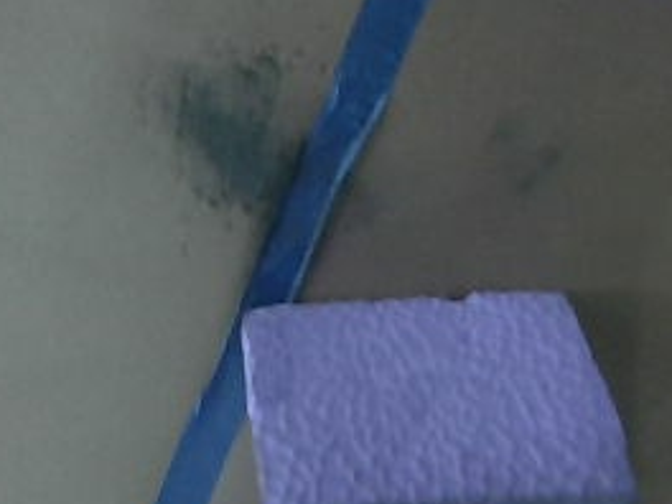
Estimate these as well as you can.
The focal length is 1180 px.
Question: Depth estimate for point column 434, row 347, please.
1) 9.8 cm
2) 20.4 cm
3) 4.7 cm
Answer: 2

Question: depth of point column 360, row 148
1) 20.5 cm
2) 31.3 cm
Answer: 1

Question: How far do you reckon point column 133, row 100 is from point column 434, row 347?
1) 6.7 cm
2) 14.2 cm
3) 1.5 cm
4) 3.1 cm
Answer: 1

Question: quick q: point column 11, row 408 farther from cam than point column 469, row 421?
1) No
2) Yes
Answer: 2

